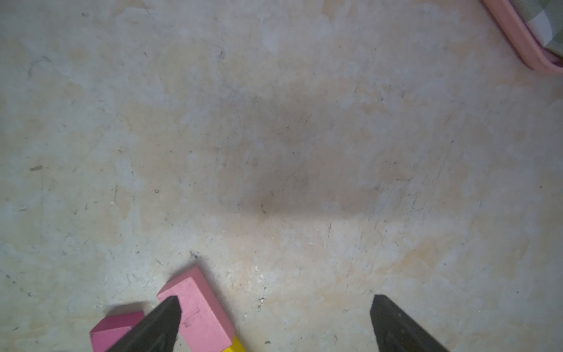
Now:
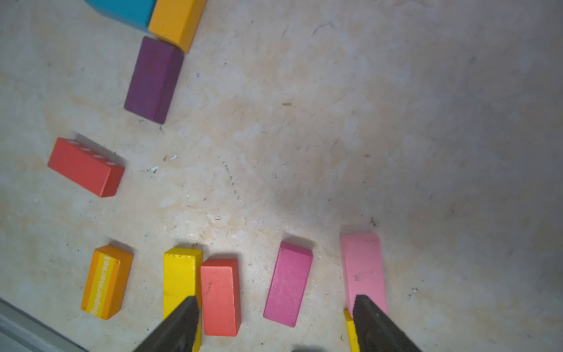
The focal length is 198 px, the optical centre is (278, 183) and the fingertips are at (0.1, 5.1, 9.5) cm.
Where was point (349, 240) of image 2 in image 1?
[171, 285]
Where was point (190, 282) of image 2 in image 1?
out of view
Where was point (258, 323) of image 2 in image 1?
out of view
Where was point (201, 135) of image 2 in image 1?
out of view
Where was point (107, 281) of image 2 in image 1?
out of view
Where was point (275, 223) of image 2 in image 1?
[88, 302]
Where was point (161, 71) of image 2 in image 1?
out of view
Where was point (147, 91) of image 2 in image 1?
out of view
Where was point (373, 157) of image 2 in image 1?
[164, 190]
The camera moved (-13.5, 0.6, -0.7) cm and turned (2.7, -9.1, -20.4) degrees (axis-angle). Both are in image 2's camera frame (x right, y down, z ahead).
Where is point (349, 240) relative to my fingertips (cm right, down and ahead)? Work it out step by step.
Match in image 1: (171, 285)
Lens distortion: small
Corrected for the turn = (171, 285) rotated by (-2.7, 9.1, 20.4) degrees = (179, 252)
Parallax in x = 179 − 349 = -170 px
Pixels from centre = 179 − 278 = -99 px
Depth = (focal length × move right − pixels from centre × move ahead) / parallax = (198 × (-13.5) − (-99) × (-0.7)) / (-170) = (-2673 − 69.3) / (-170) = -2742.3 / (-170) = 16.1 cm
Right of the camera ≈ 5.8 cm
Down from the camera ≈ 4.3 cm
From the fingertips = (right, down, depth) − fingertips = (5.8, 4.3, 16.1) − (0.1, 5.1, 9.5) = (5.7, -0.8, 6.6) cm
Between the fingers? no
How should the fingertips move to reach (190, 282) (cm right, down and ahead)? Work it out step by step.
Match in image 1: out of view, so can't triangulate
Depth by eye ≈ 16.7 cm
Right of the camera ≈ -7.4 cm
Down from the camera ≈ 7.8 cm
From the fingertips = (right, down, depth) − fingertips = (-7.4, 7.8, 16.7) − (0.1, 5.1, 9.5) = (-7.5, 2.7, 7.2) cm
Between the fingers? no
